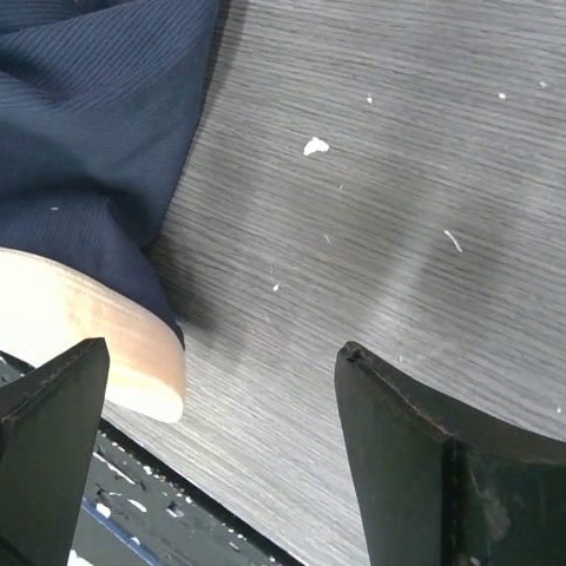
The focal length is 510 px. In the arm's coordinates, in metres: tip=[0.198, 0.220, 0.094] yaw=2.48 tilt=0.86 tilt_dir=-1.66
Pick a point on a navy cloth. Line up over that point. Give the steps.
Navy cloth: at (22, 100)
Where the gripper would land: (323, 301)
Error right in the picture ≈ -0.078 m
Error up in the picture ≈ 0.077 m
Picture right, in the arm's axes = (cos(yaw), sin(yaw)) = (cos(2.48), sin(2.48)) = (-0.789, 0.614)
Picture up, in the arm's axes = (-sin(yaw), cos(yaw)) = (-0.614, -0.789)
Move = error right × picture right + error up × picture up = -0.078 × (-0.789, 0.614) + 0.077 × (-0.614, -0.789) = (0.014, -0.109) m
Goal = tip + move = (0.198, 0.220) + (0.014, -0.109) = (0.212, 0.111) m
Length of the move = √(0.014² + (-0.109)²) = 0.110 m
Lined up before moving (within 0.02 m)? 0.110 ≥ 0.02, so no
